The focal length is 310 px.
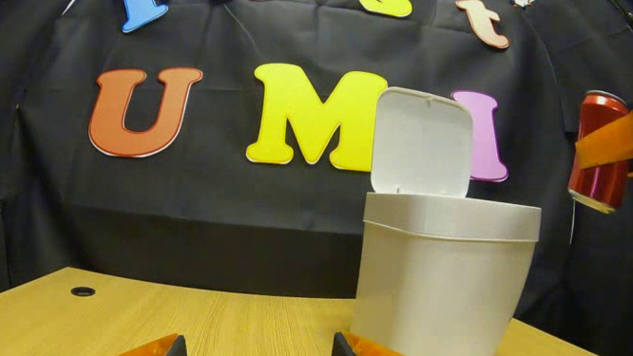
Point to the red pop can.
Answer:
[599,183]

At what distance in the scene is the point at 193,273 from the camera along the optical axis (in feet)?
1.930

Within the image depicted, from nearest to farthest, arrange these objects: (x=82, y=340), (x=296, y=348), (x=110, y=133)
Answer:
(x=82, y=340), (x=296, y=348), (x=110, y=133)

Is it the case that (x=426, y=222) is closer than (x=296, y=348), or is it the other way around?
(x=426, y=222)

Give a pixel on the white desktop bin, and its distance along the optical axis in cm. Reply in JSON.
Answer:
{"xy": [443, 283], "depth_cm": 26.7}

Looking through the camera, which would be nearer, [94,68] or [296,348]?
[296,348]

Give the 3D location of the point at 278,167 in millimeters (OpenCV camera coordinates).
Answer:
(-85, -27, 672)

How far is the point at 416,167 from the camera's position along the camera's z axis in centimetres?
44.0

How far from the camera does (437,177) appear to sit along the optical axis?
0.446 meters

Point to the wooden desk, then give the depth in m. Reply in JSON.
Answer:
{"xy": [232, 341], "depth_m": 0.371}

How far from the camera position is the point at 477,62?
32.25 inches

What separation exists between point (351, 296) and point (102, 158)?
688 mm

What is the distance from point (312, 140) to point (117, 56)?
0.573 metres

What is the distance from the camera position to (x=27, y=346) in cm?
18.6

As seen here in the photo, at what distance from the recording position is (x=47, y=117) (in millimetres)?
530

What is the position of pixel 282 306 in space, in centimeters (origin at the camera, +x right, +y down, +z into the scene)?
(-6.0, 28.4, 54.4)

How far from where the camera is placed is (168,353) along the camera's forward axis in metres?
0.100

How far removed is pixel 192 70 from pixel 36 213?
22.16 inches

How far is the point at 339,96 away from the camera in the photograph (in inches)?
28.72

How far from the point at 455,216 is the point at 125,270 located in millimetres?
653
